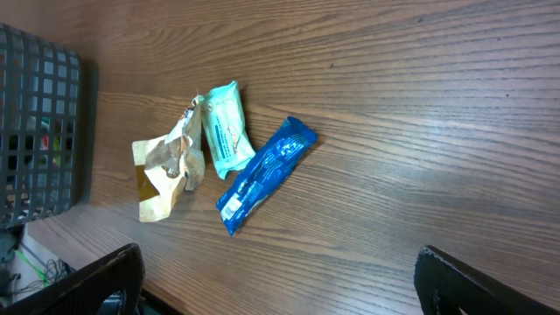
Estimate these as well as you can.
Would light from a torch held at the blue packet at (269, 169) have to travel left or right across the picture to reach the brown packet at (168, 156)?
left

To approach the brown packet at (168, 156) from its side facing toward the gripper, should you come in from the right or left, in the camera's view?
right

Which direction in the camera image, right or left, would you advise sending the gripper so it ends up nearer the green packet at (232, 150)?
left

